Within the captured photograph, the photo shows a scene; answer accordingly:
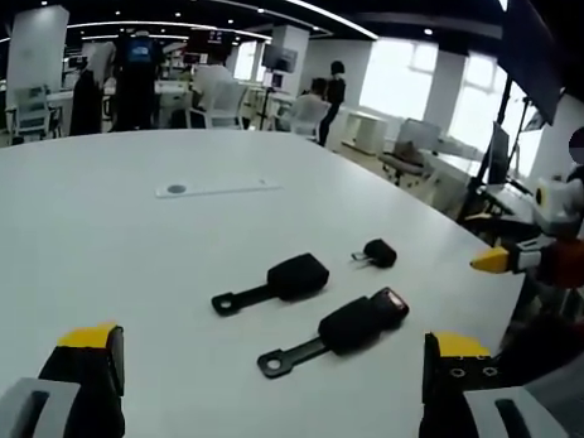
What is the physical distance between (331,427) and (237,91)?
9.501 ft

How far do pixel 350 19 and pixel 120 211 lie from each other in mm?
5800

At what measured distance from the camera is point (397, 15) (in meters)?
3.376

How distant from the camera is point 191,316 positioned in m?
0.277

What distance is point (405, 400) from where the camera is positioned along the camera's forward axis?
0.224 metres

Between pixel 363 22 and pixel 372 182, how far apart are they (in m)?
5.322

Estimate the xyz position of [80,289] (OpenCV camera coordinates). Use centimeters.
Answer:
(-26.3, 9.3, 24.9)

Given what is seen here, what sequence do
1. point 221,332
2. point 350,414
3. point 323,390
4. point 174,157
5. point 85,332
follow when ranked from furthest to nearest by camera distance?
point 174,157, point 221,332, point 323,390, point 350,414, point 85,332

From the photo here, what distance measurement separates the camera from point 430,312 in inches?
14.05

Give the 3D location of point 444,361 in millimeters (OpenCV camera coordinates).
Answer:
(58, 53, 77)

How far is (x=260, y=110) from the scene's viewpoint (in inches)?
153.69

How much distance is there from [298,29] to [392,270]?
6.698 metres

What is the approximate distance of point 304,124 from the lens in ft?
10.376

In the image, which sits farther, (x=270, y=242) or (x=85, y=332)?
(x=270, y=242)

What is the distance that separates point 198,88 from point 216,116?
0.375 metres

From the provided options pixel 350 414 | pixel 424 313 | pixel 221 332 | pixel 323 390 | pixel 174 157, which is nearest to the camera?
pixel 350 414

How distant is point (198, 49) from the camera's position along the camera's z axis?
279.8 cm

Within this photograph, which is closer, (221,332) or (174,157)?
(221,332)

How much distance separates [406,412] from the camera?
0.691 feet

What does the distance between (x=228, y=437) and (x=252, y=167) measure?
2.201 feet

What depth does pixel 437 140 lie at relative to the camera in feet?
8.607

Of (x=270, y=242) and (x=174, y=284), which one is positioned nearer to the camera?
(x=174, y=284)

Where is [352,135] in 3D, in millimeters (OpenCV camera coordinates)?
(1158, -1551, 4773)
